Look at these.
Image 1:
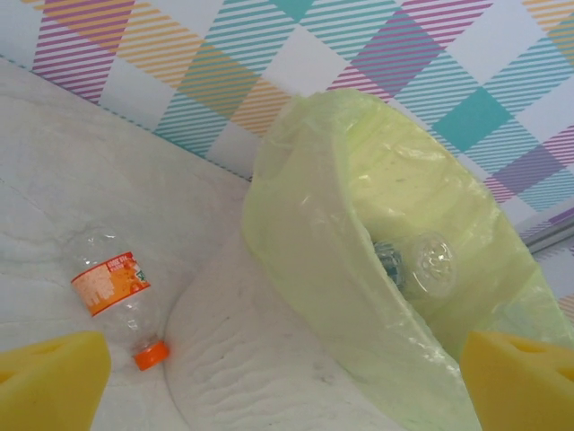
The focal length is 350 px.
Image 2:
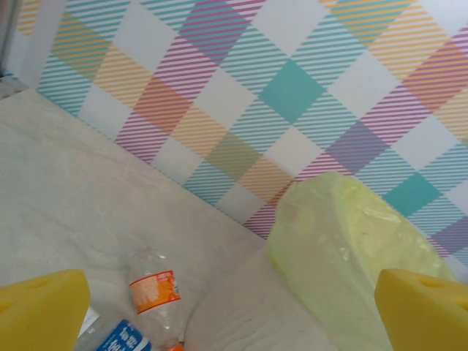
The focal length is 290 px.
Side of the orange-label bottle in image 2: left.
